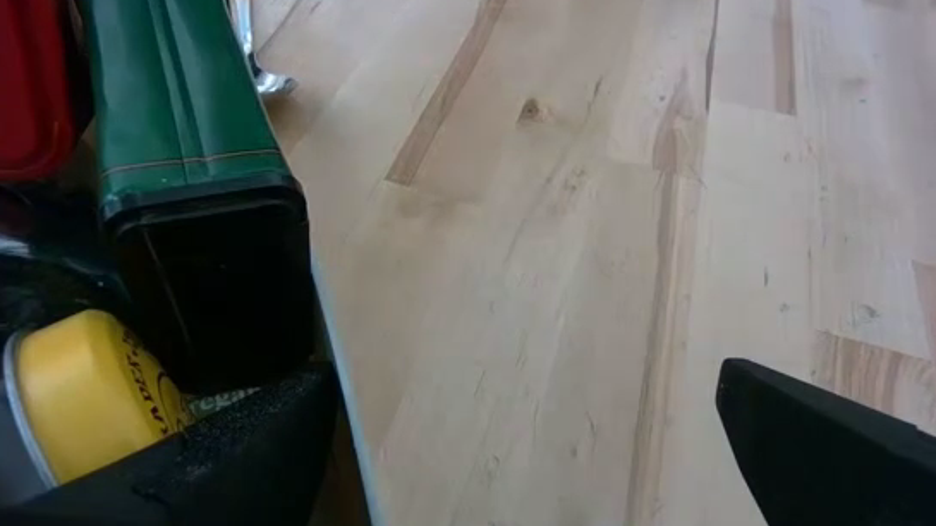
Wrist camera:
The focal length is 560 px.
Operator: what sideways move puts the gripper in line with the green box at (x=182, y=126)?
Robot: 2.1 inches to the left or so.
